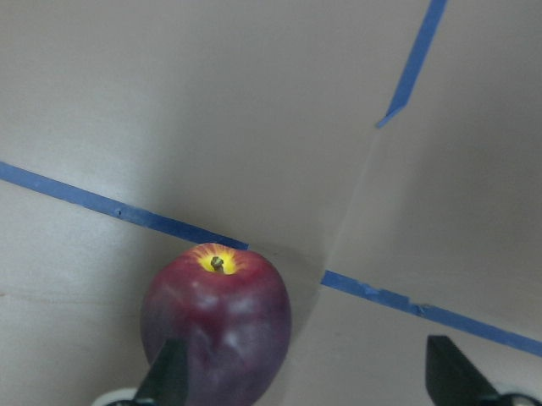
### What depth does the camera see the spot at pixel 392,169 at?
approximately 247 mm

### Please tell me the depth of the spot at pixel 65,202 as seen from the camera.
approximately 236 mm

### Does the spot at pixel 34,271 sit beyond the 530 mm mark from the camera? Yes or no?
no

